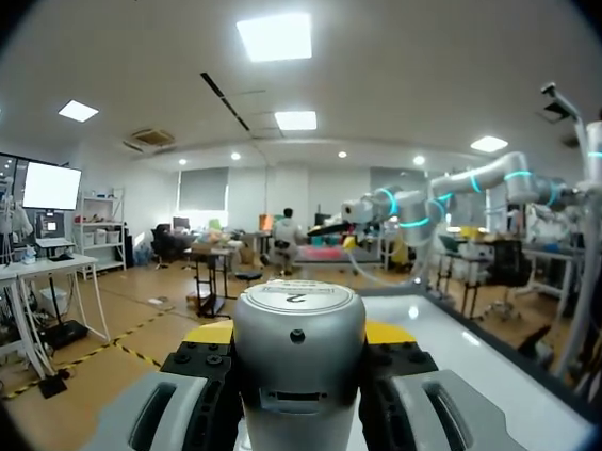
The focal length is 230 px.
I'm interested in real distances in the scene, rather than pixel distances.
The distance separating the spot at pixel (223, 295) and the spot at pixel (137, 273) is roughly 2.23 m.
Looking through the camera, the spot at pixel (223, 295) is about 2.82 m away.
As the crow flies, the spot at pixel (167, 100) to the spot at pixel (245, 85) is 1.10 m.
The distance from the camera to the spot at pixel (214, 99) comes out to 2.48 m.
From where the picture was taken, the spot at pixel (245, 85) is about 2.25 m away.
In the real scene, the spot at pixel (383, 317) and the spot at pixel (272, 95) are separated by 2.80 m, point to point.
